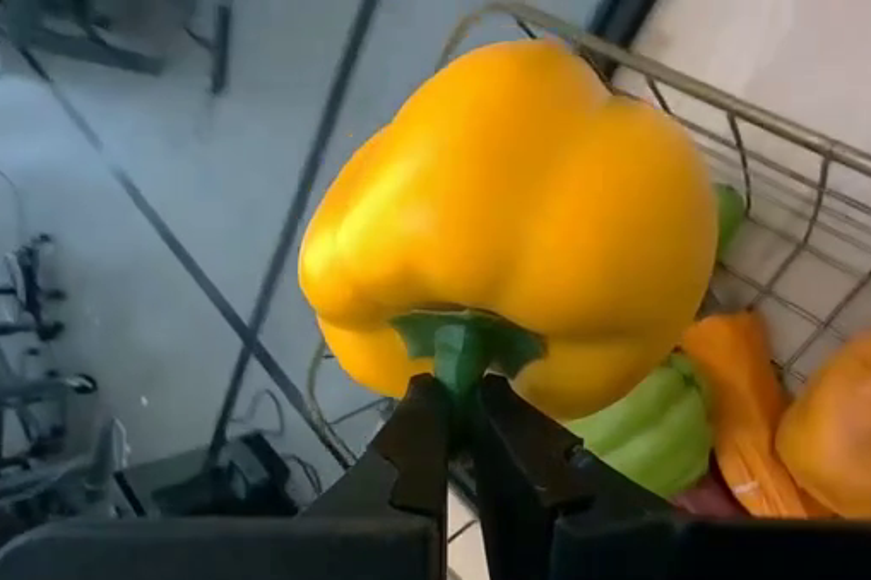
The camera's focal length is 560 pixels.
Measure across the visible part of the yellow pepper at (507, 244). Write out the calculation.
Physical span ≈ 6.6 cm
Edges: (362, 148), (668, 352)
Span in the image = sqrt((668 - 362)^2 + (352 - 148)^2) = 368 px
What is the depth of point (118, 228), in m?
2.721
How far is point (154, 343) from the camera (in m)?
2.602
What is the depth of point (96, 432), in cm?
318.8
